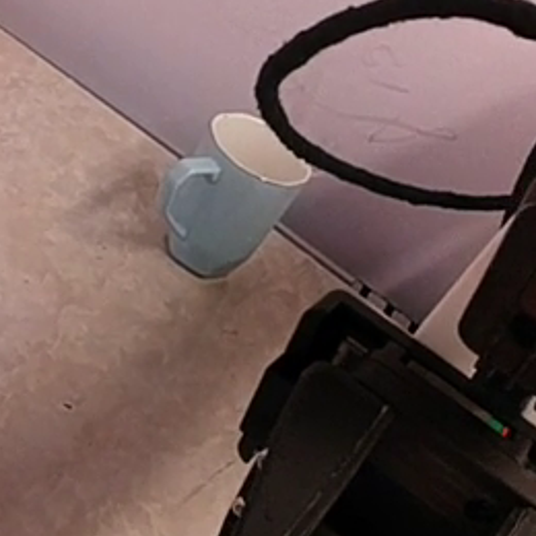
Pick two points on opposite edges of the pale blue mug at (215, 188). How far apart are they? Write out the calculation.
Real span ≈ 8.6 cm
Opposite edges: (181, 159), (269, 232)
Span in pixels = sqrt((269 - 181)^2 + (232 - 159)^2) = 114 px
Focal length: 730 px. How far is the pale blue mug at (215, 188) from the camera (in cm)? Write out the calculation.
Distance from the camera = focal length * real span / span in pixels = 730 * 8.6 / 114 = 55.1 cm
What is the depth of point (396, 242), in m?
0.721
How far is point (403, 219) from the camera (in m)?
0.708
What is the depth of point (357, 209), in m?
0.723
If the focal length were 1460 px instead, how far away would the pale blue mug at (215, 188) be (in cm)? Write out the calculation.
Distance from the camera = focal length * real span / span in pixels = 1460 * 8.6 / 114 = 110.1 cm
